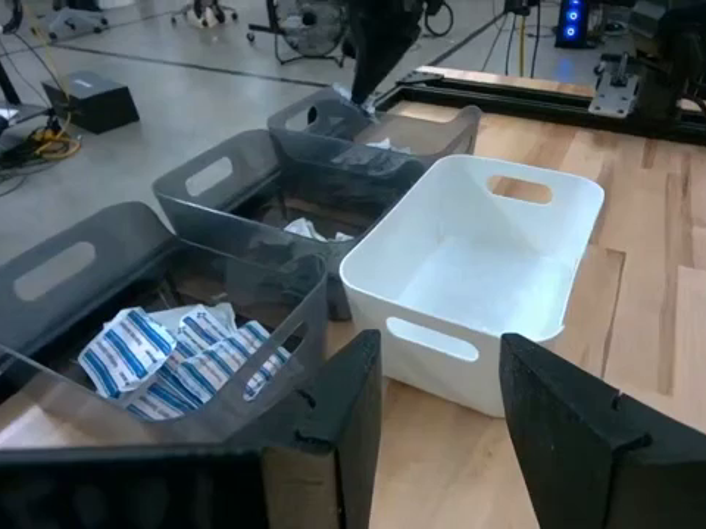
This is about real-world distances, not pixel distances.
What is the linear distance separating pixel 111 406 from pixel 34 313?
158 millimetres

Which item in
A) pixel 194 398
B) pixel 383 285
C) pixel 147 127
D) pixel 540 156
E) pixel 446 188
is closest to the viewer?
pixel 194 398

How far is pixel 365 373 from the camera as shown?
0.083 m

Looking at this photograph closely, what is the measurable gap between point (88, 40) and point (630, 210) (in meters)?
5.557

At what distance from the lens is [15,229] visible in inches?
87.87

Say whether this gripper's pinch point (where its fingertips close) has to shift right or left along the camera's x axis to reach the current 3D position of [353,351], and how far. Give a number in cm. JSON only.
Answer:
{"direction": "left", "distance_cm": 2.1}

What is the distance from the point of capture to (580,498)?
6.6 centimetres

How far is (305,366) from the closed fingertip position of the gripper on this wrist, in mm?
210

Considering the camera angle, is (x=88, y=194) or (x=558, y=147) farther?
(x=88, y=194)

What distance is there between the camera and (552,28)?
341.8cm

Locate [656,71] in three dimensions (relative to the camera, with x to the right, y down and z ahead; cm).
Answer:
(38.0, -24.3, 55.9)

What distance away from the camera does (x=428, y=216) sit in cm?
40.2

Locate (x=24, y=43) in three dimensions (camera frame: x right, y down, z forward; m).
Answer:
(-2.626, -1.779, 4.108)

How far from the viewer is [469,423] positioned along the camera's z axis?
0.964ft

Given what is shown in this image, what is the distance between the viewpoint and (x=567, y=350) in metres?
0.332

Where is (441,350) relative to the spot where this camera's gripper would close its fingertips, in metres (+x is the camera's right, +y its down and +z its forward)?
(0.030, 0.030, 0.166)

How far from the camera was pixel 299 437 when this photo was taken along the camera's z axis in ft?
0.203

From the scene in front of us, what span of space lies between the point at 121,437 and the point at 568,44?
154.30 inches

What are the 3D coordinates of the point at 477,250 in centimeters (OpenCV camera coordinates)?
(11.3, -1.3, 42.5)

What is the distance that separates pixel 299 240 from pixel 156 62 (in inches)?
174.45

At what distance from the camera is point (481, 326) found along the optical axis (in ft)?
1.161

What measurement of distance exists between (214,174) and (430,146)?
0.756ft

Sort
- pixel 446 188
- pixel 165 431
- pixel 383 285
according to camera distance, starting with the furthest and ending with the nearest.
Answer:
pixel 446 188
pixel 383 285
pixel 165 431

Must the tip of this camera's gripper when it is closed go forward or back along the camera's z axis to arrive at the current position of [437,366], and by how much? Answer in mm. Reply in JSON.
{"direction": "forward", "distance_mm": 177}

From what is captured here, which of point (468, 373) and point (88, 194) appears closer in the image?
point (468, 373)

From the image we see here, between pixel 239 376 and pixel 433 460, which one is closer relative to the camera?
pixel 239 376

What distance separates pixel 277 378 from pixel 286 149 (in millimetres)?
272
